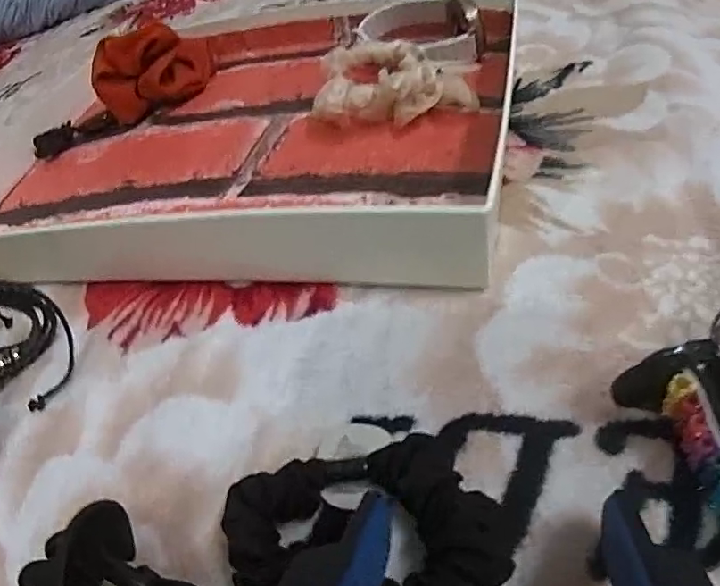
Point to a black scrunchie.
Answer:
(394, 531)

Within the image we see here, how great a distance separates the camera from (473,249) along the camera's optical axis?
16.8cm

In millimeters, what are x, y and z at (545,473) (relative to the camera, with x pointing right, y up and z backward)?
(47, -47, -131)

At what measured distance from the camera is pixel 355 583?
3.23 inches

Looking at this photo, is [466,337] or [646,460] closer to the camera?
[646,460]

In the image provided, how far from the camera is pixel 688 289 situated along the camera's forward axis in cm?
16.3

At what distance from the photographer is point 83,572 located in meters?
0.09

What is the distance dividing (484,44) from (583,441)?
251mm

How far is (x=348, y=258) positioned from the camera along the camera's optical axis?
0.603 ft

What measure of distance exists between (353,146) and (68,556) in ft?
0.70

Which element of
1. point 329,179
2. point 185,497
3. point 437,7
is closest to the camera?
point 185,497

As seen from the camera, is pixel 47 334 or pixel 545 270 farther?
pixel 47 334

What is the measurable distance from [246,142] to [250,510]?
0.21 metres

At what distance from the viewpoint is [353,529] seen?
9.6 centimetres

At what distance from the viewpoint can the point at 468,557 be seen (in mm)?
106

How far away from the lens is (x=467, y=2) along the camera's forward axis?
28.6 centimetres

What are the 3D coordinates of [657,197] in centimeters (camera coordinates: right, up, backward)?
(11.8, 4.2, -19.7)

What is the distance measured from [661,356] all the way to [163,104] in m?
0.34
